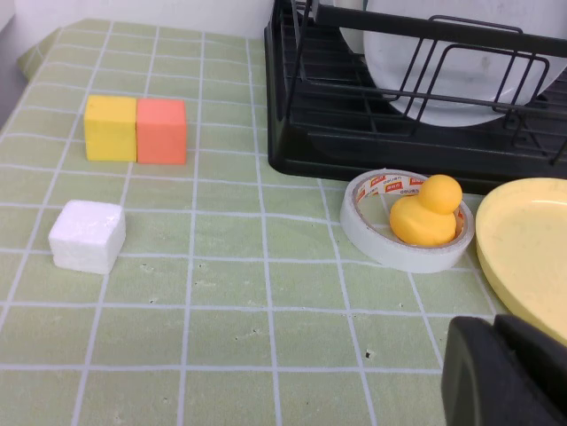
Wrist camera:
Q1. Depth of pixel (40, 380) from the viewer, in centimetres? A rough figure will do. Say it as you would aloud.
A1. Twenty-seven centimetres

Q2. depth from camera for pixel (49, 212)
Measure in centimetres. A rough figure will do. Say it as you would aloud.
A2. Thirty-seven centimetres

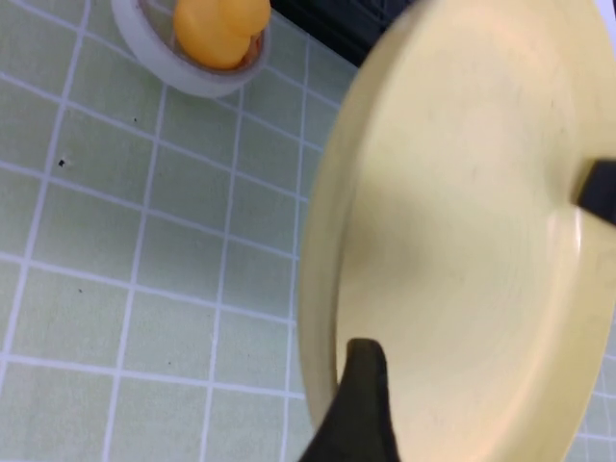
Q3. Depth of pixel (555, 254) from the viewer, in centimetres? A rough figure will do. Say it as you would aloud.
A3. Twenty-five centimetres

Q4. depth from camera for pixel (78, 423)
Measure in centimetres. A rough figure will do. Say it as you would aloud.
A4. Twenty-five centimetres

